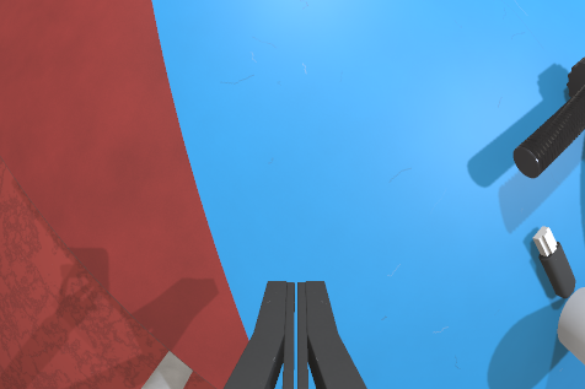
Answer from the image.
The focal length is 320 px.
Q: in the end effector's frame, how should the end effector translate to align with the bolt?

right 162 mm, then up 68 mm

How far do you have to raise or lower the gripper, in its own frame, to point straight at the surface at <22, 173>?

up 24 mm

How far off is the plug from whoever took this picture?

153 mm

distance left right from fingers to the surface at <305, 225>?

right 5 mm

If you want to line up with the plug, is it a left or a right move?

right

